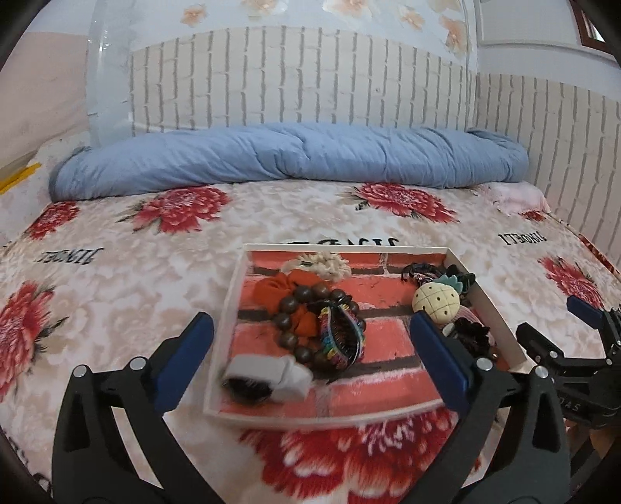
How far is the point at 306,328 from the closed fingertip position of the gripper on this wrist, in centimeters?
10.3

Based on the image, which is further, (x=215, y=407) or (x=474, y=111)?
(x=474, y=111)

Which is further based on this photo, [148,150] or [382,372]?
[148,150]

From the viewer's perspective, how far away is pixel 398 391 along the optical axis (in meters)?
0.187

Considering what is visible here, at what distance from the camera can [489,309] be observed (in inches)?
9.75

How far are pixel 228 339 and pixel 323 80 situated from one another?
106.8 centimetres

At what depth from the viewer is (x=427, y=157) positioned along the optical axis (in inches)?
27.26

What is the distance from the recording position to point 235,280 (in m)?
0.266

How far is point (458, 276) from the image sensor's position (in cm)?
27.3

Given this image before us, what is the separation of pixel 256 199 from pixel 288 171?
0.535ft

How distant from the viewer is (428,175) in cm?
69.6

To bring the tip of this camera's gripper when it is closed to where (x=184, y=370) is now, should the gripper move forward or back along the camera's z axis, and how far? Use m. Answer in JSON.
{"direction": "back", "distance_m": 0.054}

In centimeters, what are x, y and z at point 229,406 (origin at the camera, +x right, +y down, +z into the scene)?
(-7.1, 13.9, 16.7)

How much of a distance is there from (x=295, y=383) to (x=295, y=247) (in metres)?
0.210

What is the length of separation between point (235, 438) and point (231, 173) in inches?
24.67

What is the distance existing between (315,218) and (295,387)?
0.362 m

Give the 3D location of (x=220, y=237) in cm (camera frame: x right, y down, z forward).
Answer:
(-16.0, -1.8, 40.7)

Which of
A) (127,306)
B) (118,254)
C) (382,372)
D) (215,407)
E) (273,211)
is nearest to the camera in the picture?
(215,407)

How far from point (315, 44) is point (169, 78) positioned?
0.664 m

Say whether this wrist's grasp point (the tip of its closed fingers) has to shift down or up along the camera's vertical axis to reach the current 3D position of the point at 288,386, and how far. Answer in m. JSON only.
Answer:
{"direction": "down", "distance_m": 0.064}

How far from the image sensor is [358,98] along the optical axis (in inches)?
36.96

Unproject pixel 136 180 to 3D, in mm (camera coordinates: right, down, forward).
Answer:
(-523, -199, 560)

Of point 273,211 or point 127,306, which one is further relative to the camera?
point 273,211

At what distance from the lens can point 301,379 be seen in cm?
15.6

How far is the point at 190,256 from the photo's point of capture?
1.156ft

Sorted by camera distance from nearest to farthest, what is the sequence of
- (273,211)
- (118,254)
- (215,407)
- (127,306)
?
1. (215,407)
2. (127,306)
3. (118,254)
4. (273,211)

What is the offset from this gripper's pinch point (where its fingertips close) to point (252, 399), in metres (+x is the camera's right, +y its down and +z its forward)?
(-0.048, 0.093, 0.038)
